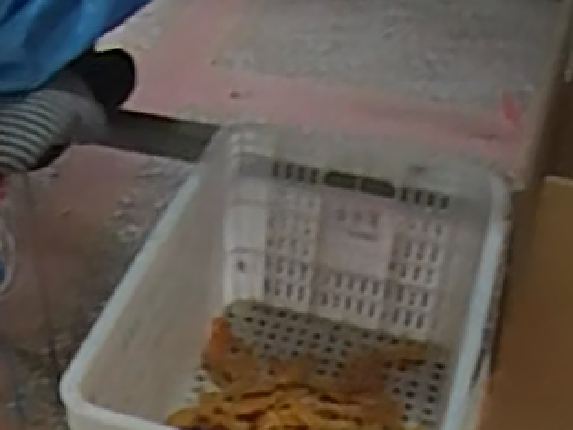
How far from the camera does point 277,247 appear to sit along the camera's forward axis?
1484 mm

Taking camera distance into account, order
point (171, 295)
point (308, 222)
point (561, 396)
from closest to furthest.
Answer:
point (561, 396) → point (171, 295) → point (308, 222)

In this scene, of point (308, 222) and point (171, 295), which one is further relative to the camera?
point (308, 222)

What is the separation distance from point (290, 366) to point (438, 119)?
2.377ft

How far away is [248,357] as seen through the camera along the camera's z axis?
142.6cm

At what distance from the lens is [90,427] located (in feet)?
3.19

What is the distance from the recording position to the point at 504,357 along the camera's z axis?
0.74 m

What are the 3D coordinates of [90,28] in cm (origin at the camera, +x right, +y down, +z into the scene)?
(-18.5, -17.6, 100.2)

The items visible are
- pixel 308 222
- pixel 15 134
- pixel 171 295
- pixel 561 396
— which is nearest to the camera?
pixel 561 396

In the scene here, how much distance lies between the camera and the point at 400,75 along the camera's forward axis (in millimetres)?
2177

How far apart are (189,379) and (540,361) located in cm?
72.0

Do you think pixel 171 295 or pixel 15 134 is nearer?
pixel 15 134

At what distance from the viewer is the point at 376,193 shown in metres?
1.38

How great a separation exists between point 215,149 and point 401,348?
0.39 m

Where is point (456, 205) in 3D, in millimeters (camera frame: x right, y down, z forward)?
(215, -11, 1366)

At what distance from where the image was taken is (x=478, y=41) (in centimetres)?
215.4

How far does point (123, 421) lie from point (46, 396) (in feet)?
1.38

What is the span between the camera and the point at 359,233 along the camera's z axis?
55.93 inches

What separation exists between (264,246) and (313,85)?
639 millimetres

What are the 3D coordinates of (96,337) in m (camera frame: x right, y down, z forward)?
(-0.182, 0.117, 1.000)

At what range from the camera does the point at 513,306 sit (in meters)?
0.71

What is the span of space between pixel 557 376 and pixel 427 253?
68.8cm
